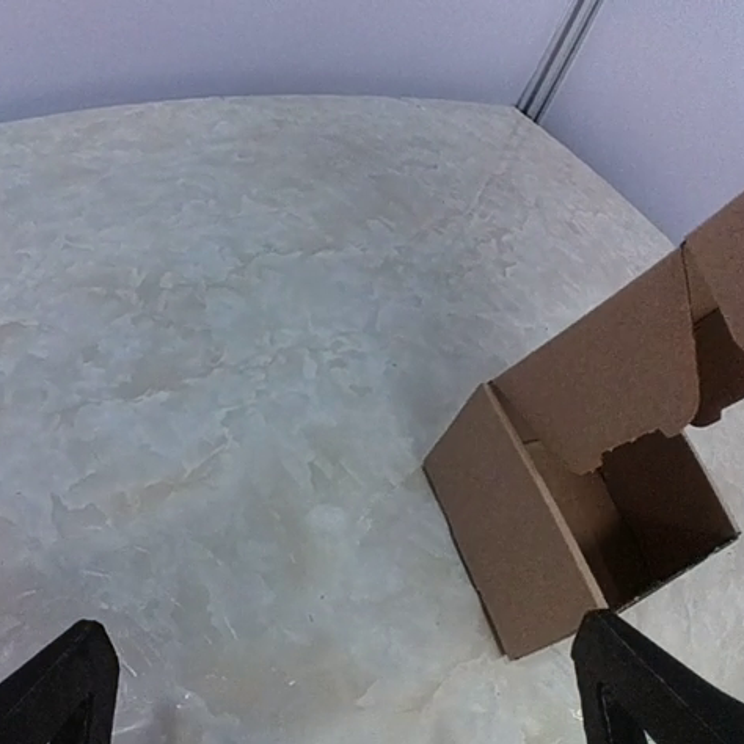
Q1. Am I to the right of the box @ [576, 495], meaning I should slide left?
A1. Nope.

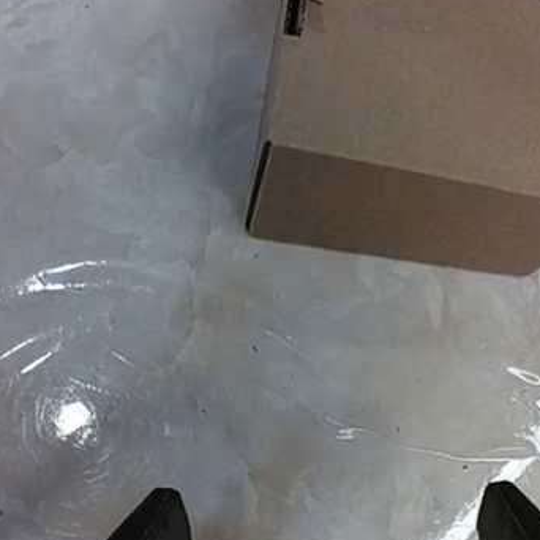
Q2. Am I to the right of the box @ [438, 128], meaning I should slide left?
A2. Nope.

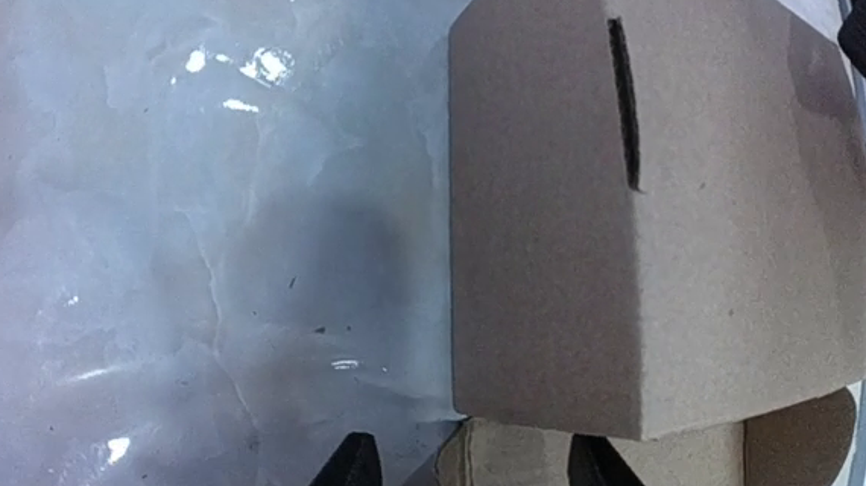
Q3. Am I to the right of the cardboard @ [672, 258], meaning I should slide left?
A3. Nope.

